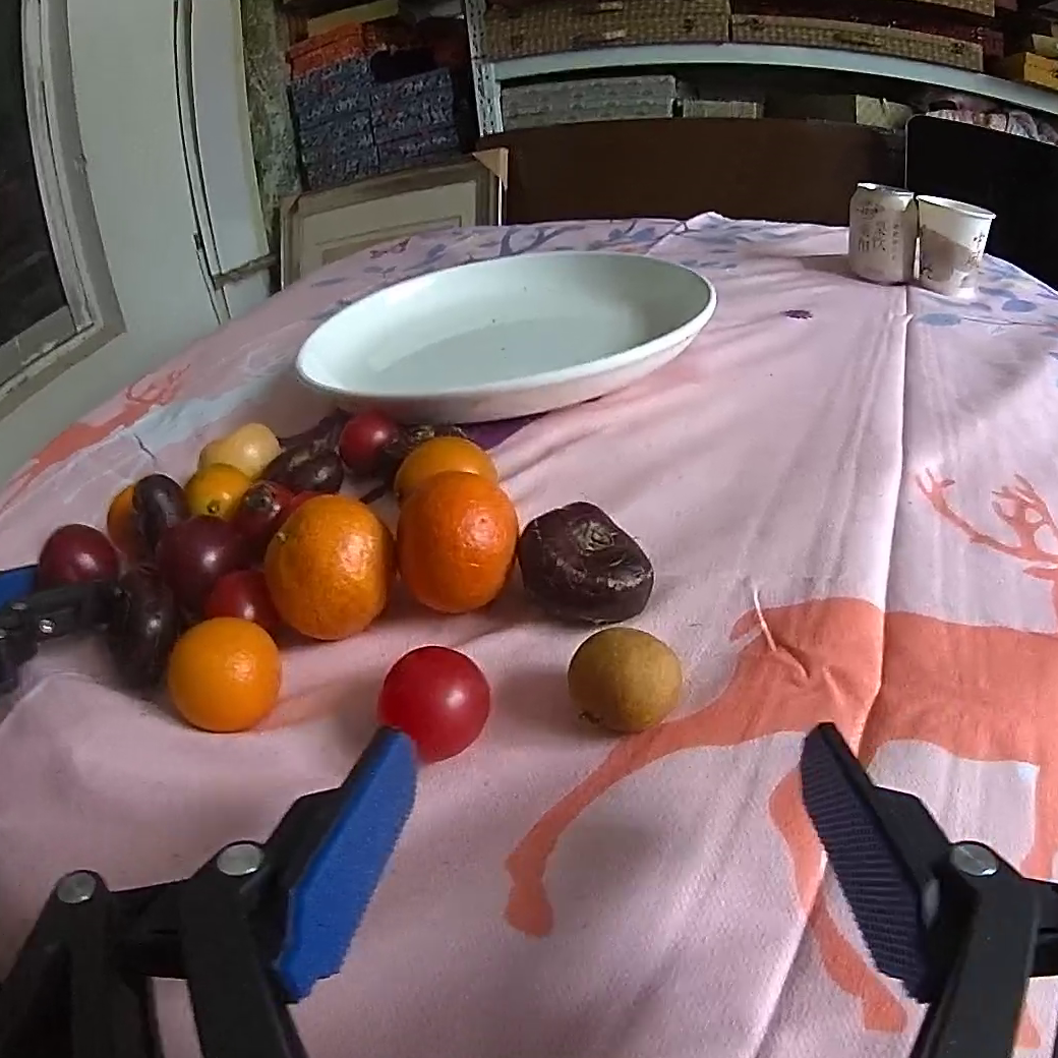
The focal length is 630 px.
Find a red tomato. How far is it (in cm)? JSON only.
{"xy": [241, 590], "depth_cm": 18.5}
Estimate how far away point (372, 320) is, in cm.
40.4
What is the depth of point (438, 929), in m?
0.116
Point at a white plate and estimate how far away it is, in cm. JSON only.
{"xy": [530, 334], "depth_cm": 38.8}
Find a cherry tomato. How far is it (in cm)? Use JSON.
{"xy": [433, 692], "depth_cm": 15.1}
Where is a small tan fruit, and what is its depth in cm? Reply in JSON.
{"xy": [626, 683], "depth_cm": 15.5}
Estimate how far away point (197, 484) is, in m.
0.229
